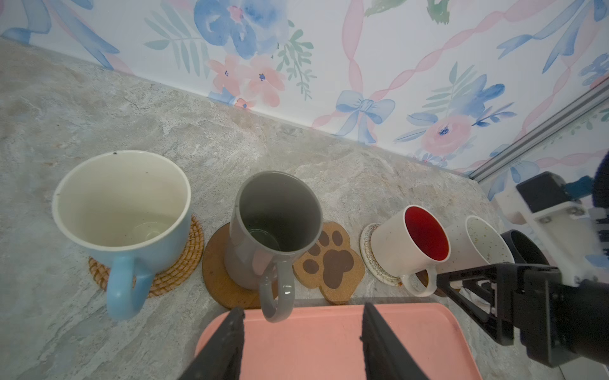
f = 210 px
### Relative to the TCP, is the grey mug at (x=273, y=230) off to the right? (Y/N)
N

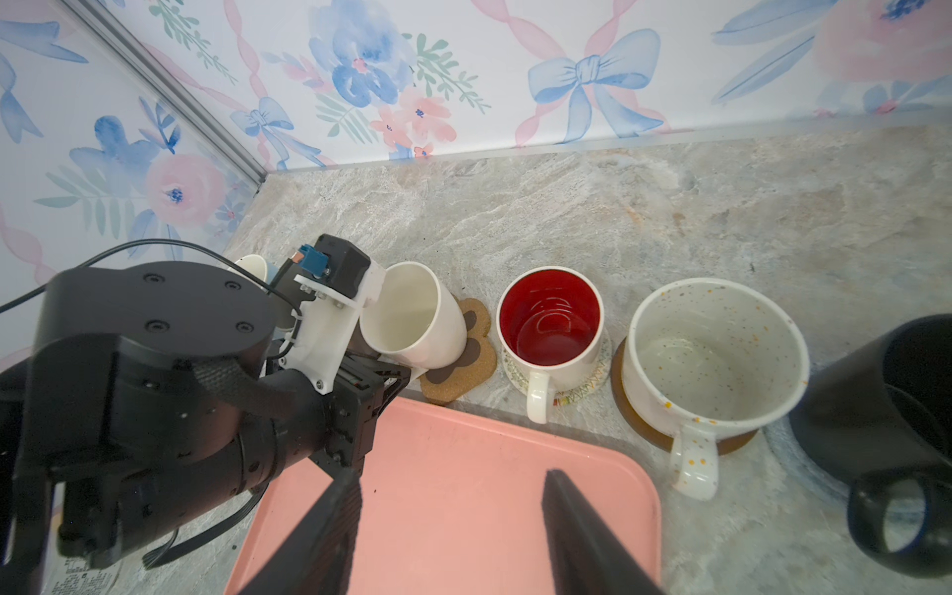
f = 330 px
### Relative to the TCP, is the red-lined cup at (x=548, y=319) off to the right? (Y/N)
Y

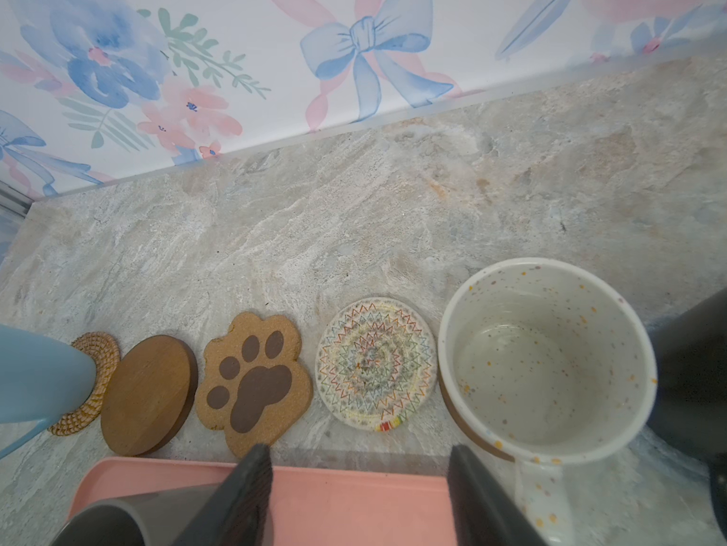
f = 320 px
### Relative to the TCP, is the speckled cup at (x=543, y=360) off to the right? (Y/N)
Y

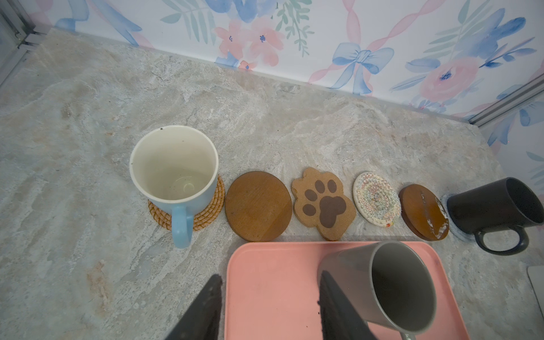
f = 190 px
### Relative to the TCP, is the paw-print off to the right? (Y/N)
Y

